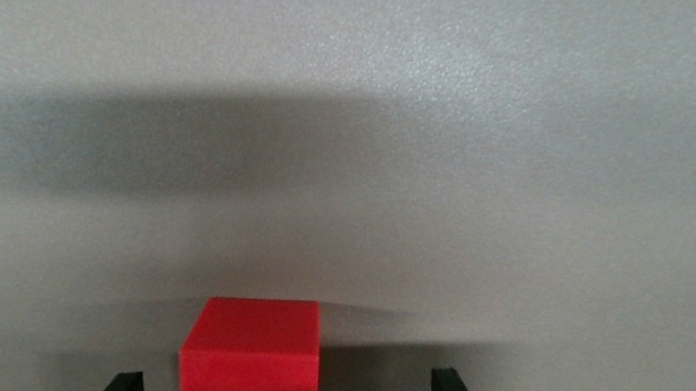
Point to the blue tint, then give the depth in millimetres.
not in this picture
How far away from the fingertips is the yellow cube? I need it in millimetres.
not visible
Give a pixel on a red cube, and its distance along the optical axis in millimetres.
(251, 384), 120 millimetres
